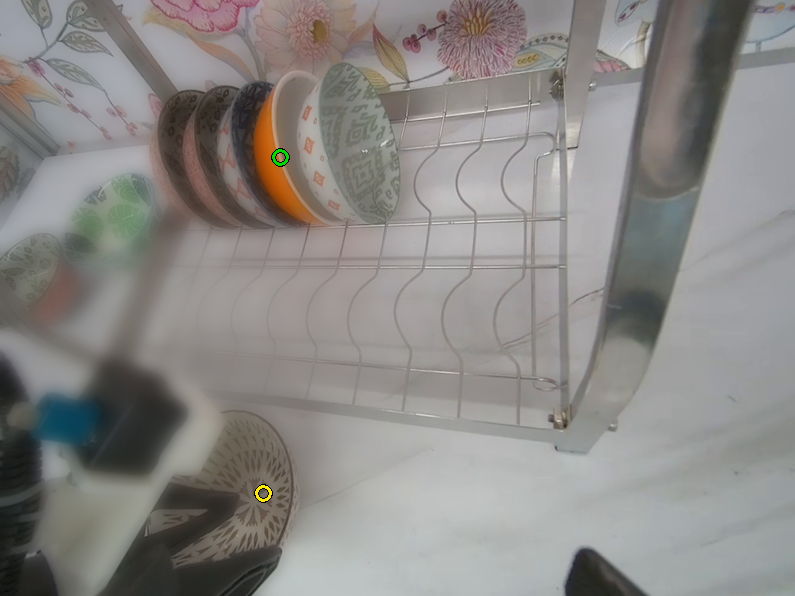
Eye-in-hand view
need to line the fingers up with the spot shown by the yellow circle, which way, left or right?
Left

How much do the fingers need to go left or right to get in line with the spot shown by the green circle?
6.8 cm to the left

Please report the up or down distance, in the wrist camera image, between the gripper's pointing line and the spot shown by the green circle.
7.1 cm up

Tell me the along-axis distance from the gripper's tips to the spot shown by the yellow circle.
12.8 cm

